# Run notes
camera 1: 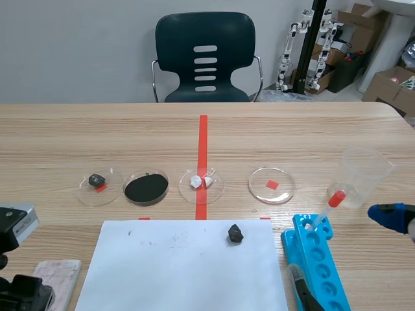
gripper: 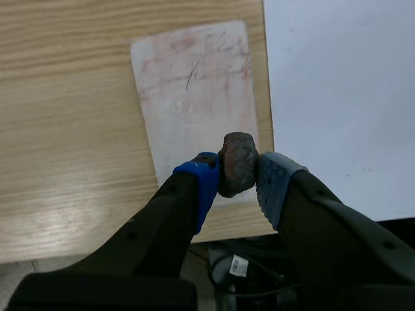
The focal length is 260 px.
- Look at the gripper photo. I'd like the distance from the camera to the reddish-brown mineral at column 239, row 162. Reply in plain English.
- The estimated depth of the reddish-brown mineral at column 239, row 162 from the camera is 5.3in.
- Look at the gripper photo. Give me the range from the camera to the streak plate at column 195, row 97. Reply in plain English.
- The estimated depth of the streak plate at column 195, row 97 from the camera is 5.7in.
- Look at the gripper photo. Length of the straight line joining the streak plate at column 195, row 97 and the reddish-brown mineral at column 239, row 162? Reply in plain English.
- The streak plate at column 195, row 97 and the reddish-brown mineral at column 239, row 162 are 1.8in apart.
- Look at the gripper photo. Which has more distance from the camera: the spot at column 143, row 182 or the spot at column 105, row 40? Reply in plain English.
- Depth comparison of the spot at column 105, row 40 and the spot at column 143, row 182: the farther is the spot at column 143, row 182.
